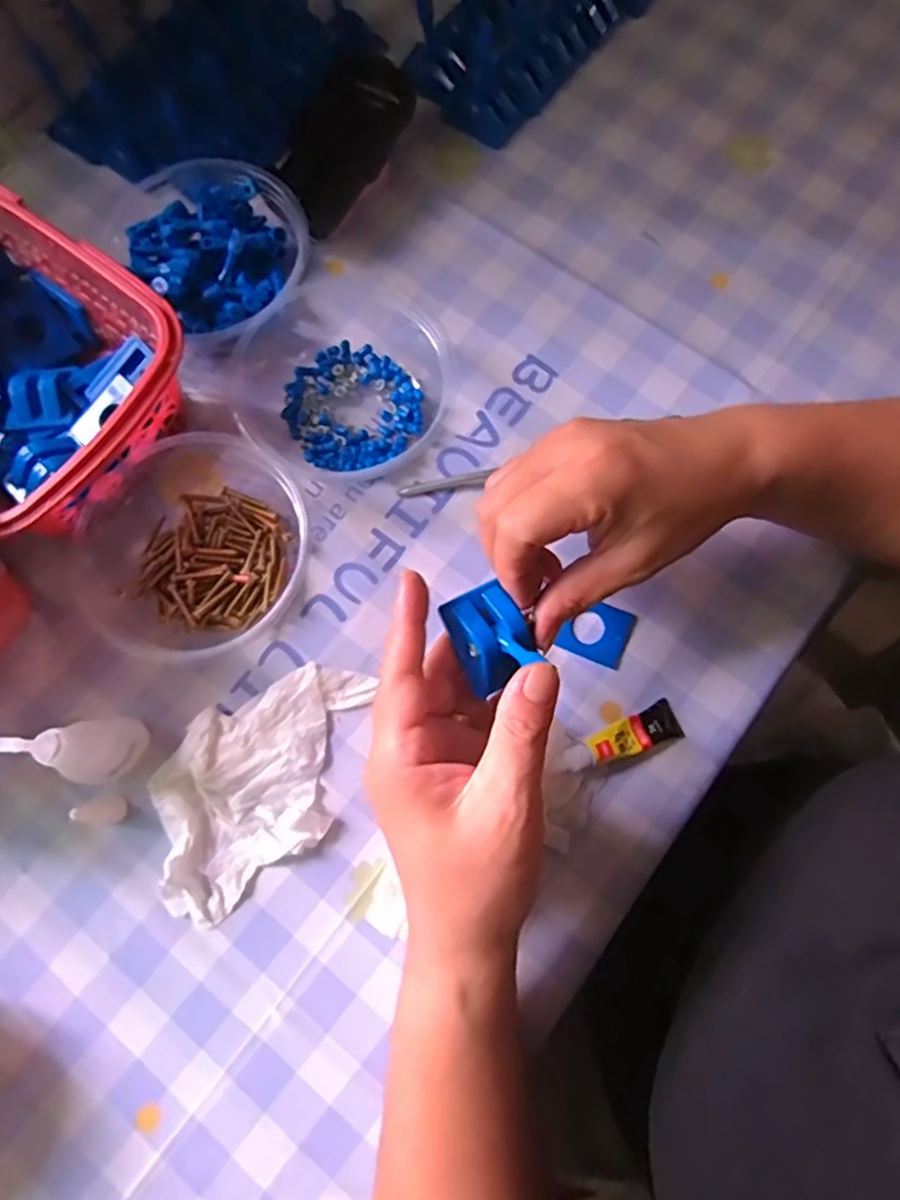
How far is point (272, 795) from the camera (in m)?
0.324
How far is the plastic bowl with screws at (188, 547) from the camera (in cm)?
34.6
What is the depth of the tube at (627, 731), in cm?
32.6
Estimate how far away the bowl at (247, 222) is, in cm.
38.6
